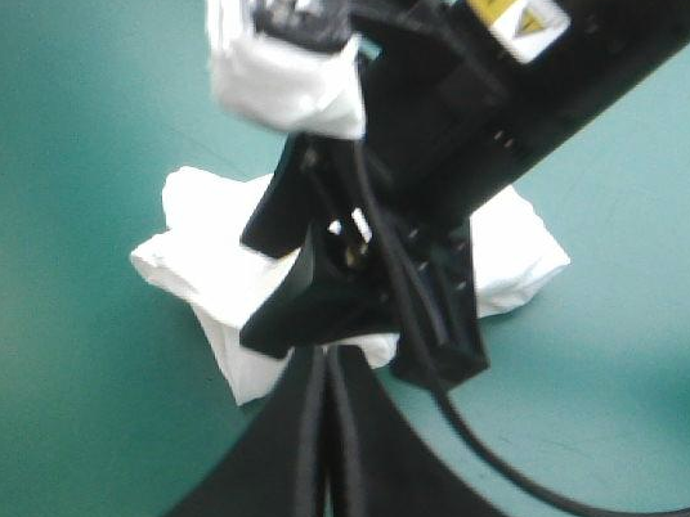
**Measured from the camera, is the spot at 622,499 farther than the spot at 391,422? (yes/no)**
Yes

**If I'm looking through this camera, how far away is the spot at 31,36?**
512 mm

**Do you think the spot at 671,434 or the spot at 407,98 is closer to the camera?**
The spot at 407,98

